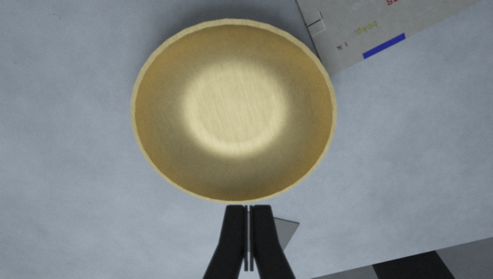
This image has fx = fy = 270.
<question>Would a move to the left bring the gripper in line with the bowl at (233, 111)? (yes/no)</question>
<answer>Yes</answer>
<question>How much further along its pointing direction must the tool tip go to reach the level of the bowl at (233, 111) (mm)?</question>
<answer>About 103 mm along the axis.</answer>
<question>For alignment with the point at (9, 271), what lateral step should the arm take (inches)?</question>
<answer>11.1 in left, roughly.</answer>
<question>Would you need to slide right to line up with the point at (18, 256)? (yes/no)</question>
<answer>No</answer>
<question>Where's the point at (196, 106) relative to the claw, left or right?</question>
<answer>That's left.</answer>
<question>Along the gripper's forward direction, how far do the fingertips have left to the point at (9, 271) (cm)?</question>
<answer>The point at (9, 271): 9.6 cm.</answer>
